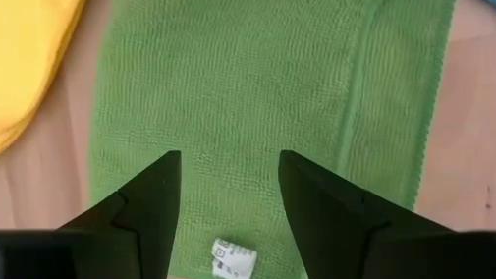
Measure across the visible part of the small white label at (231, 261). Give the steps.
Real span ≈ 2.2 cm
Edge pixels: (213, 256), (253, 268)
Apparent span = √((253 - 213)² + (268 - 256)²) = 42 px
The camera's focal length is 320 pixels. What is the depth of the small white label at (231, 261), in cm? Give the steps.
Distance = focal length · real span / apparent span = 320 · 2.2 / 42 = 16.8 cm
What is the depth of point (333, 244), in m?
0.073
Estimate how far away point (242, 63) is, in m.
0.166
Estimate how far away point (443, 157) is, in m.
0.159
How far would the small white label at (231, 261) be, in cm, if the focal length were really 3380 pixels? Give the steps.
Distance = focal length · real span / apparent span = 3380 · 2.2 / 42 = 177.0 cm
